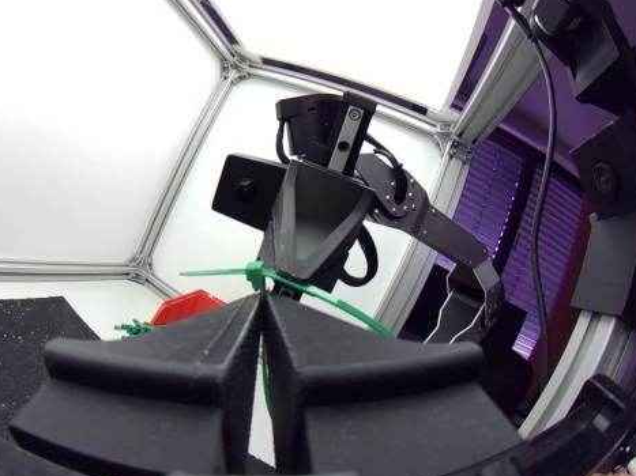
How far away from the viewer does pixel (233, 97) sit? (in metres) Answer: 0.882 m
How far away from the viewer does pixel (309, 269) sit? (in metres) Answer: 0.110 m
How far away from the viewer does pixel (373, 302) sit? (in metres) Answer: 0.784 m
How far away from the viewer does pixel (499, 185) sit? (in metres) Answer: 2.371 m
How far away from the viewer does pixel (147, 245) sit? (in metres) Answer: 0.862 m
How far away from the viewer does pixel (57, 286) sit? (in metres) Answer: 0.532 m
